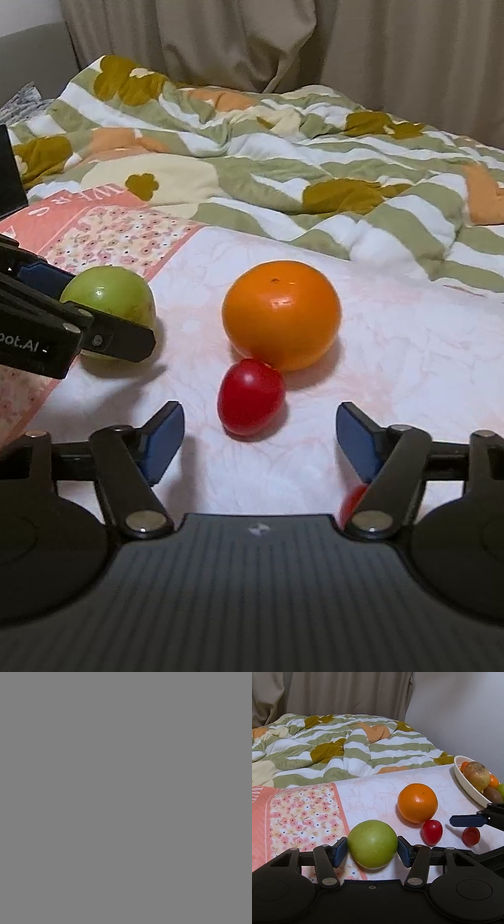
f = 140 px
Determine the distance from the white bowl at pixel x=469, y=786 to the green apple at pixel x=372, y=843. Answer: around 0.255 m
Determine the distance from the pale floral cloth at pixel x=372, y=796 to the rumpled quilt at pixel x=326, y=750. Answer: around 0.460 m
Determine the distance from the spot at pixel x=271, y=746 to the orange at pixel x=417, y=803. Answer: around 0.741 m
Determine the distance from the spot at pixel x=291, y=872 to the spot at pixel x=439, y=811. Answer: around 0.235 m
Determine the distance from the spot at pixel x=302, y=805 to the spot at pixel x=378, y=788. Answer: around 0.124 m
